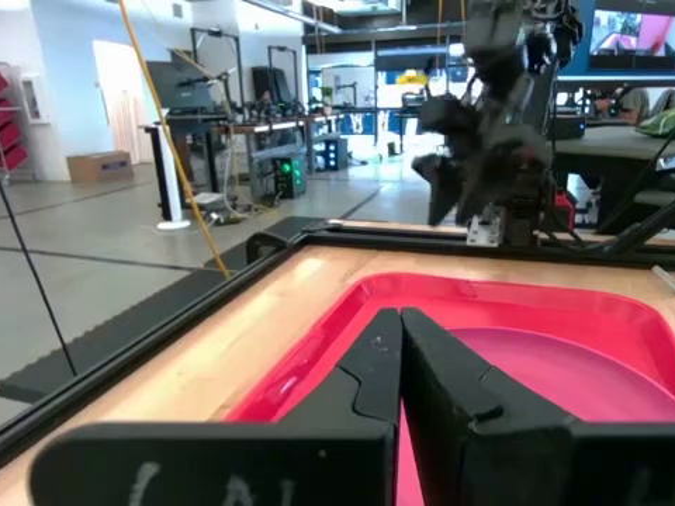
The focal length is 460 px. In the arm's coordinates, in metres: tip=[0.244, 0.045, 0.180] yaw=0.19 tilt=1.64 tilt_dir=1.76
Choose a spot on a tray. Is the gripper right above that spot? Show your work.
Tray: at (341, 326)
Going straight down, the gripper lands: below the image
Offset right in the image ≈ -0.036 m
Offset up in the image ≈ 0.367 m
Image right, in the arm's axes = (cos(yaw), sin(yaw)) = (cos(0.19), sin(0.19)) = (0.982, 0.189)
Image up, in the arm's axes = (-sin(yaw), cos(yaw)) = (-0.189, 0.982)
Move = offset right * image right + offset up * image up = -0.036 * (0.982, 0.189) + 0.367 * (-0.189, 0.982) = (-0.105, 0.354) m
New position = tip + move = (0.244, 0.045) + (-0.105, 0.354) = (0.139, 0.399) m
Distance to move = sqrt((-0.105)^2 + 0.354^2) = 0.369 m
Lined up (within 0.02 m)? 0.369 >= 0.02, so no
